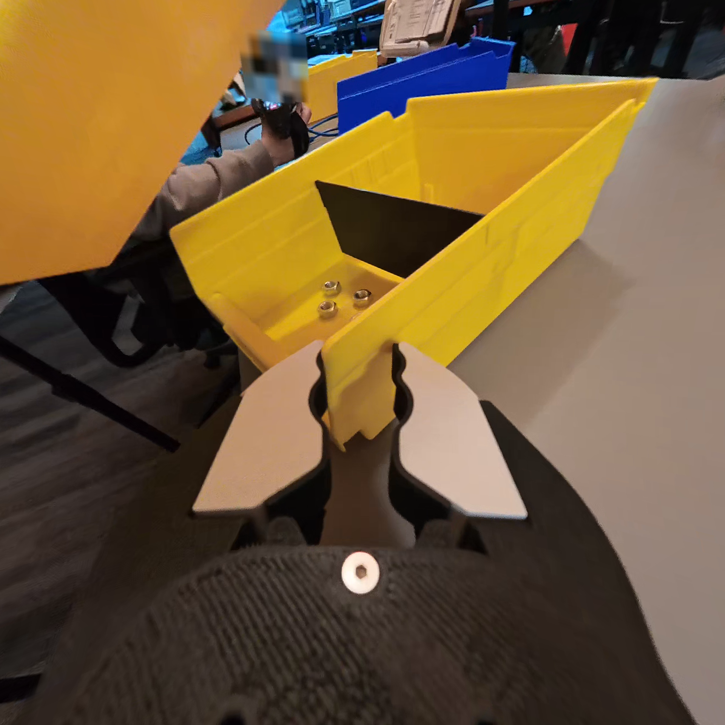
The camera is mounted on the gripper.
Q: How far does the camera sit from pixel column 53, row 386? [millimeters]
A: 540 millimeters.
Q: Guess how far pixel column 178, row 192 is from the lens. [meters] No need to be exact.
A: 0.54 meters.
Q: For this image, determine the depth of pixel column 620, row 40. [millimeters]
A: 1469 millimeters.
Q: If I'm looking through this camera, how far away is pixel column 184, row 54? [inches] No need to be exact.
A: 5 inches.
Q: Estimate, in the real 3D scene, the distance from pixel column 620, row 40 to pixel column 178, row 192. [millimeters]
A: 2219 millimeters.
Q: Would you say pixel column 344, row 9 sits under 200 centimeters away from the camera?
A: No.
